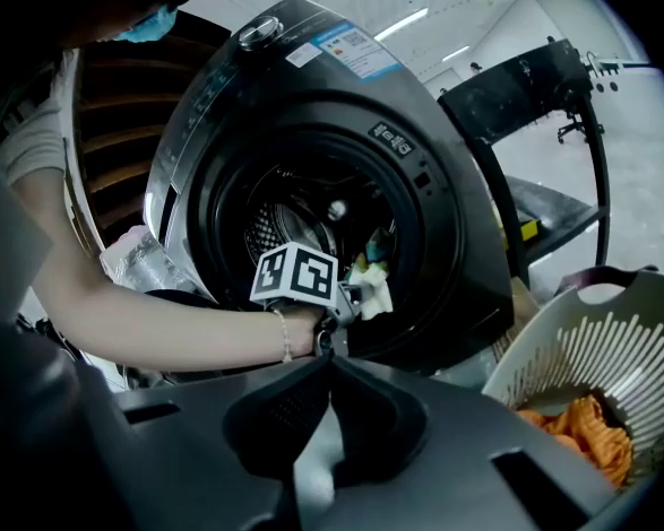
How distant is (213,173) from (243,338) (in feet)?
0.843

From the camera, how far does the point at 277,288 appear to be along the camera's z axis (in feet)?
0.546

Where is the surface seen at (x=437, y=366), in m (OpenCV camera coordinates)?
(0.284, 0.272, 0.371)

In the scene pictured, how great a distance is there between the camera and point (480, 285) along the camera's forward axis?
249mm

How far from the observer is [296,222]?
27.94 inches

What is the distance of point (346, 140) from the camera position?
0.632ft

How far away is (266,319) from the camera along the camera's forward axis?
0.587ft

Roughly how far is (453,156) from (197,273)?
50.4 centimetres

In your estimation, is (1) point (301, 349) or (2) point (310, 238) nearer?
(1) point (301, 349)

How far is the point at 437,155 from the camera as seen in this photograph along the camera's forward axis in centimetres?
17.6

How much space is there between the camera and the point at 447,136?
0.536 ft

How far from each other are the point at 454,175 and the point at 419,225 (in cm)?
8.5

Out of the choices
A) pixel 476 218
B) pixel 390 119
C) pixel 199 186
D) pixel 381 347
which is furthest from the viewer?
pixel 381 347

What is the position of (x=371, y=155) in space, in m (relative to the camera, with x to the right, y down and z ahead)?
(0.051, -0.143, 0.196)

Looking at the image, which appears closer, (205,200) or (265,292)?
(265,292)

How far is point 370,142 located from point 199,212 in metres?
0.304

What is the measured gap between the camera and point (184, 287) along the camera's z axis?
639 mm
